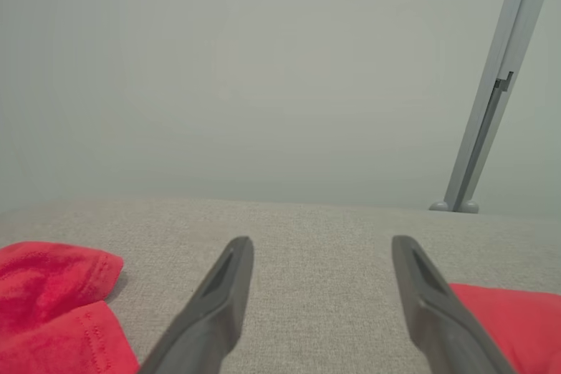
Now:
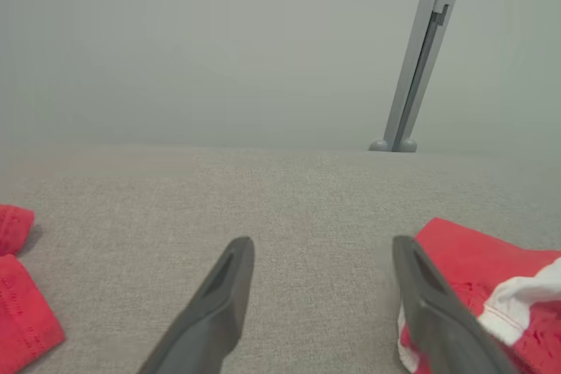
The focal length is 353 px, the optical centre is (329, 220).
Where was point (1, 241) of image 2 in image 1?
[91, 286]
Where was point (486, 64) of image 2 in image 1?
[552, 128]
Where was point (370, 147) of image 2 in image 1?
[430, 207]
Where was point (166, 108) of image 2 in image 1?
[235, 167]
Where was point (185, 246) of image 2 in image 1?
[270, 303]
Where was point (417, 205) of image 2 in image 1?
[509, 269]
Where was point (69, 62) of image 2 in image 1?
[154, 123]
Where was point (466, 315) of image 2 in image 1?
on the gripper
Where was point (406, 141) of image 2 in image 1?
[467, 203]
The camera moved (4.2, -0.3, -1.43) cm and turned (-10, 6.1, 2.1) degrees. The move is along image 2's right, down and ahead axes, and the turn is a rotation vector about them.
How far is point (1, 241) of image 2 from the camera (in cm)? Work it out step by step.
Same point in image 1: (91, 286)
Lens distortion: too large to triangulate
Estimated depth ≈ 22.8 cm
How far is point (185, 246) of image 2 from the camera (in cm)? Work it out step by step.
Same point in image 1: (270, 303)
Lens distortion: small
Without the rotation = (270, 303) rotated by (10, -6.1, -2.1) degrees = (234, 244)
Disparity in x = 234 − 185 = 49 px
Pixels from centre = 234 − 329 = -95 px
Depth = (focal length × move right − pixels from centre × move ahead) ÷ disparity = (353 × 4.2 − (-95) × (-1.43)) ÷ 49 = (1482.6 − 135.85) ÷ 49 = 1346.75 ÷ 49 = 27.5 cm
